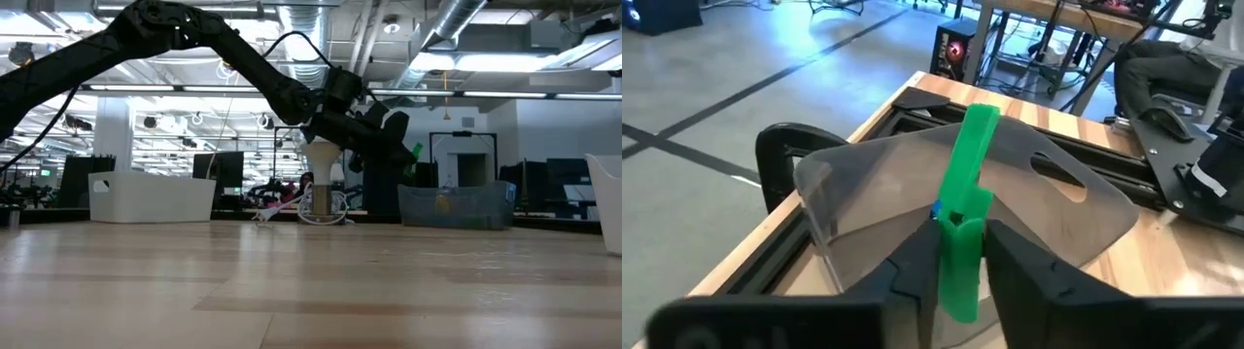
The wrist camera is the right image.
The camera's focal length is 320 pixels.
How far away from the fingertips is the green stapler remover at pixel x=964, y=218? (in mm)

10 millimeters

